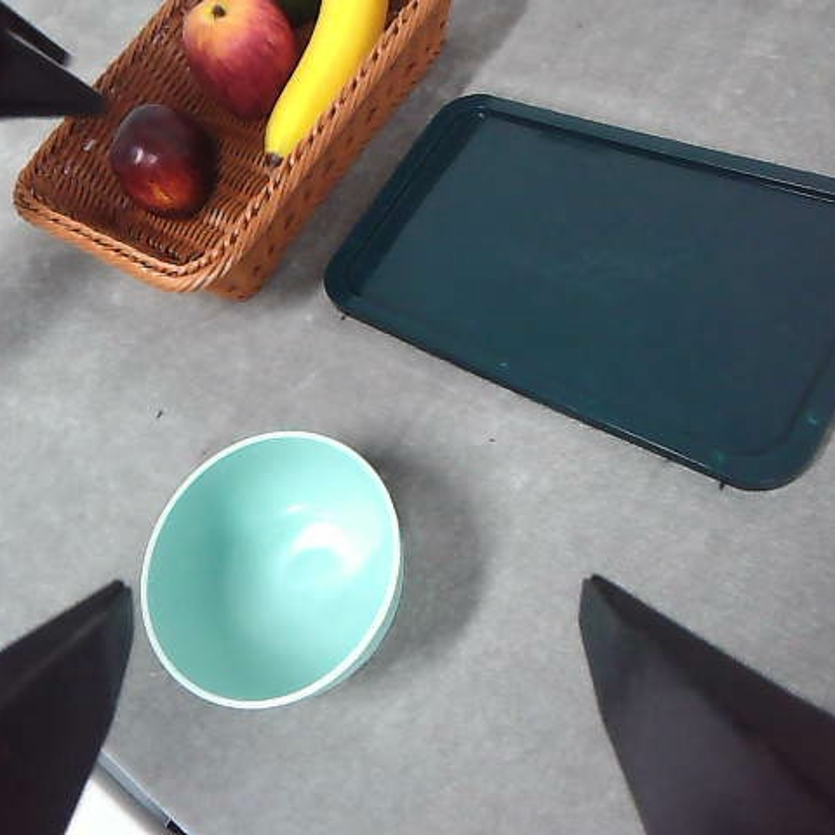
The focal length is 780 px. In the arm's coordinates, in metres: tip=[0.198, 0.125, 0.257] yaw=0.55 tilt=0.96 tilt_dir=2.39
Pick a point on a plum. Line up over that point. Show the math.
Plum: at (160, 157)
Where the gripper would land: (564, 780)
Gap right in the picture: about -0.185 m
Gap up in the picture: about 0.342 m
Picture right, in the arm's axes = (cos(yaw), sin(yaw)) = (cos(0.55), sin(0.55)) = (0.853, 0.523)
Picture up, in the arm's axes = (-sin(yaw), cos(yaw)) = (-0.523, 0.853)
Move = gap right * picture right + gap up * picture up = -0.185 * (0.853, 0.523) + 0.342 * (-0.523, 0.853) = (-0.337, 0.195) m
Target = tip + move = (0.198, 0.125) + (-0.337, 0.195) = (-0.139, 0.320) m
Length of the move = sqrt((-0.337)^2 + 0.195^2) = 0.389 m
Lined up before the move (within 0.02 m)? 0.389 >= 0.02, so no
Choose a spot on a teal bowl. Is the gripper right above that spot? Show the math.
Teal bowl: at (273, 567)
Where the gripper would land: (564, 780)
Gap right in the picture: about -0.126 m
Gap up in the picture: about 0.097 m
Picture right, in the arm's axes = (cos(yaw), sin(yaw)) = (cos(0.55), sin(0.55)) = (0.853, 0.523)
Picture up, in the arm's axes = (-sin(yaw), cos(yaw)) = (-0.523, 0.853)
Move = gap right * picture right + gap up * picture up = -0.126 * (0.853, 0.523) + 0.097 * (-0.523, 0.853) = (-0.158, 0.017) m
Target = tip + move = (0.198, 0.125) + (-0.158, 0.017) = (0.040, 0.142) m
Length of the move = sqrt((-0.158)^2 + 0.017^2) = 0.159 m
Lined up (within 0.02 m)? 0.159 >= 0.02, so no
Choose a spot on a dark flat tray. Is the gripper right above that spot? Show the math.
Dark flat tray: at (621, 279)
Where the gripper would land: (564, 780)
Gap right in the picture: about 0.060 m
Gap up in the picture: about 0.227 m
Picture right, in the arm's axes = (cos(yaw), sin(yaw)) = (cos(0.55), sin(0.55)) = (0.853, 0.523)
Picture up, in the arm's axes = (-sin(yaw), cos(yaw)) = (-0.523, 0.853)
Move = gap right * picture right + gap up * picture up = 0.060 * (0.853, 0.523) + 0.227 * (-0.523, 0.853) = (-0.068, 0.225) m
Target = tip + move = (0.198, 0.125) + (-0.068, 0.225) = (0.130, 0.350) m
Length of the move = sqrt((-0.068)^2 + 0.225^2) = 0.235 m
Lined up (within 0.02 m)? 0.235 >= 0.02, so no
